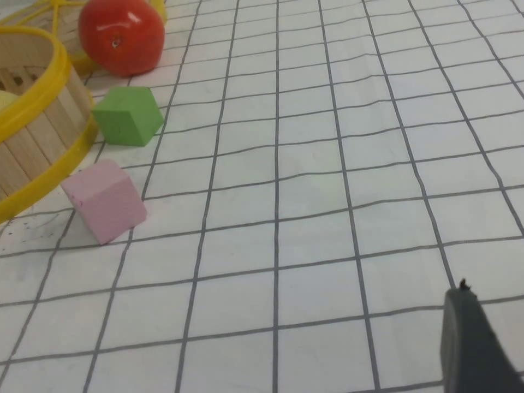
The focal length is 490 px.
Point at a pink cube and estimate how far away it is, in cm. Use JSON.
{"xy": [103, 195], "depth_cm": 30.2}
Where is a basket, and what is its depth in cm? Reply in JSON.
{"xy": [25, 148], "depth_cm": 34.4}
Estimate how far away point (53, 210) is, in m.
0.35
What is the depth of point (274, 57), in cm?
47.5
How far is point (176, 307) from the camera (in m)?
0.28
